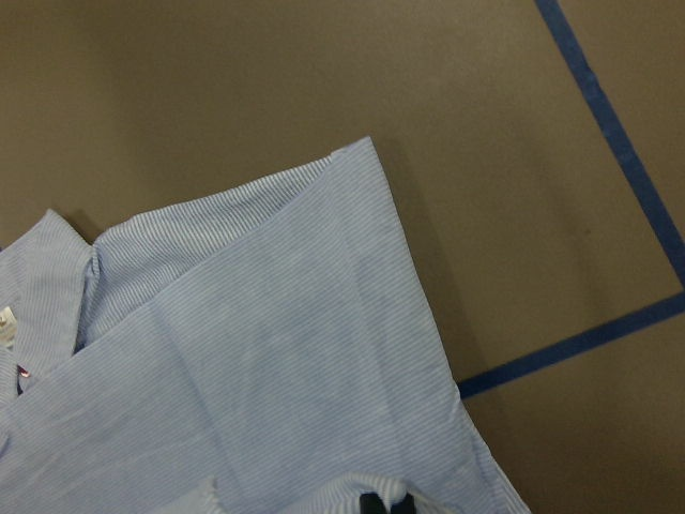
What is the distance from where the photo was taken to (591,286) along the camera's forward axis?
10.41 inches

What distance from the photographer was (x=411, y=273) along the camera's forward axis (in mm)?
275

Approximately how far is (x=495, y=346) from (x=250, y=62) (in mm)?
226

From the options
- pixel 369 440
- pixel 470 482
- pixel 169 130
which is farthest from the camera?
pixel 169 130

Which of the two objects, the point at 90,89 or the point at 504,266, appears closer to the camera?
the point at 504,266

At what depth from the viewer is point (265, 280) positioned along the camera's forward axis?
302 millimetres

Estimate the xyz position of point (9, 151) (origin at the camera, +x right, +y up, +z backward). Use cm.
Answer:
(-24.2, 7.5, -35.6)

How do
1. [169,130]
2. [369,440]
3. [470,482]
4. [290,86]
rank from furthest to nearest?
[169,130]
[290,86]
[369,440]
[470,482]

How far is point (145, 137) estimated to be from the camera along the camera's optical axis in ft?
1.082

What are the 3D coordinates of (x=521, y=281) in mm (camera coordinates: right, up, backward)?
(98, -14, -273)

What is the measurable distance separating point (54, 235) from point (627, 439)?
0.373m

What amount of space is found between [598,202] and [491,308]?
0.080m

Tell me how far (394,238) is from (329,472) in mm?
145

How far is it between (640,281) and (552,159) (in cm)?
7.9

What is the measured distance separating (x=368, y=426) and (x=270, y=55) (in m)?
0.232

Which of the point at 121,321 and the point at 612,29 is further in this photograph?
the point at 121,321

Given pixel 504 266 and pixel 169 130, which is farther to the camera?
pixel 169 130

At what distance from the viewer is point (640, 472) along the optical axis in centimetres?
25.9

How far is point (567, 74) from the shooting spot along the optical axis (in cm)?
26.8

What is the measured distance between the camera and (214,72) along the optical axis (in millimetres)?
318

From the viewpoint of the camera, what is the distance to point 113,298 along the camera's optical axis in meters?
0.332

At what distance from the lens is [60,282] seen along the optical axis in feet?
1.117

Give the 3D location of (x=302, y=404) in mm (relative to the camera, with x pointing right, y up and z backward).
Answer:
(-25, -89, -297)
